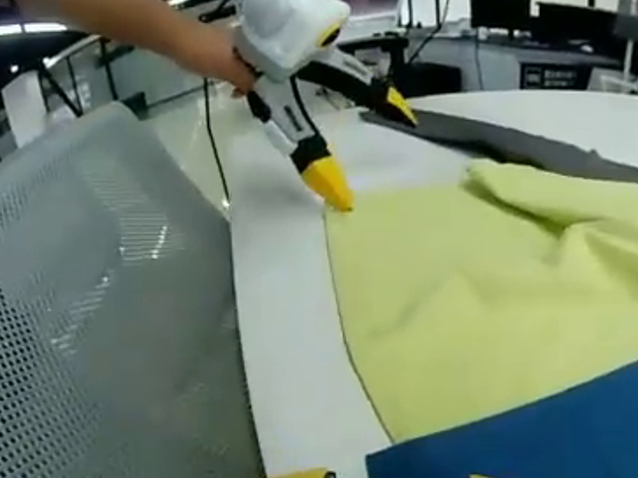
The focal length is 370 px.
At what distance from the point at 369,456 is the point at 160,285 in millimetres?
159

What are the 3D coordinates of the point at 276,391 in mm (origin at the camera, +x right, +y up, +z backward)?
(-23, -76, -177)

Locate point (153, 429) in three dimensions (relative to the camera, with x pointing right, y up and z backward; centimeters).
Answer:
(-7.8, -7.9, -13.9)

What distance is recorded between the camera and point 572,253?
18.8cm

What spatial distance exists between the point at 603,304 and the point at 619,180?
8.07 inches

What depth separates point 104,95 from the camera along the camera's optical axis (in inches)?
200.52

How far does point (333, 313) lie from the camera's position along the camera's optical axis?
21.5 cm

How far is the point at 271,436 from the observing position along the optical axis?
0.155 meters

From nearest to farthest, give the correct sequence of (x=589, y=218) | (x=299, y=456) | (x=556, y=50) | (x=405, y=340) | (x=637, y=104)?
(x=299, y=456) → (x=405, y=340) → (x=589, y=218) → (x=637, y=104) → (x=556, y=50)

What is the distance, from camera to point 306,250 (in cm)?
27.6

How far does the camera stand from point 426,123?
47.9 cm

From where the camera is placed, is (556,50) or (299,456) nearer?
(299,456)

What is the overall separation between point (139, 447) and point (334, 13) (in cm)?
30.3

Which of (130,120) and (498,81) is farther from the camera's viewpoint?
(498,81)

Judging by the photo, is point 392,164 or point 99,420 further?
point 392,164

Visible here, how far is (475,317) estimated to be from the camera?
0.184 metres

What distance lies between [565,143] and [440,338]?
35.7 cm

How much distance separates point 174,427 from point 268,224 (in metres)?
0.203

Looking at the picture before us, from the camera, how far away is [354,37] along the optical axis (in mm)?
639

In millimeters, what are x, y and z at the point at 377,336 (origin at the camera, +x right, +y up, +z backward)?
(30, -52, -190)

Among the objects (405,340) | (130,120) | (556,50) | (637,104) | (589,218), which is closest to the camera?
(405,340)

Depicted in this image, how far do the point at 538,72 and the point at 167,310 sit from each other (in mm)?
2344

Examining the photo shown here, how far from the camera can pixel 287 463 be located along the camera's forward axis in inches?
5.58
